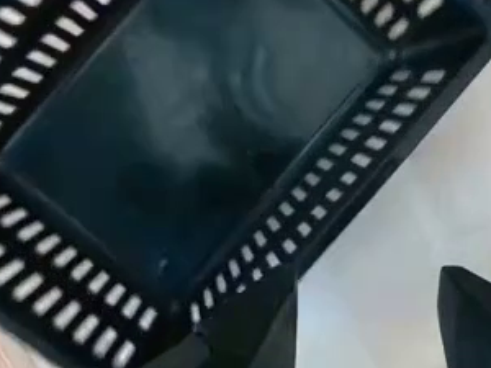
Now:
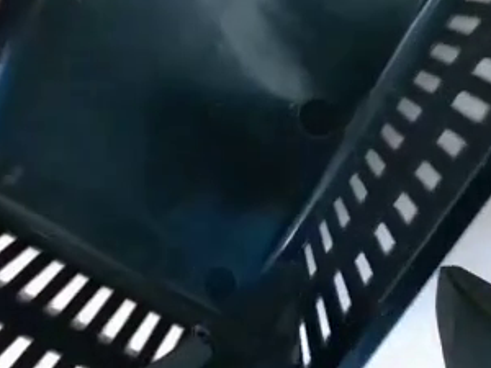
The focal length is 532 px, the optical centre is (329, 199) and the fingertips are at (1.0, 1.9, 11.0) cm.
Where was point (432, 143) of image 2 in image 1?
[322, 198]
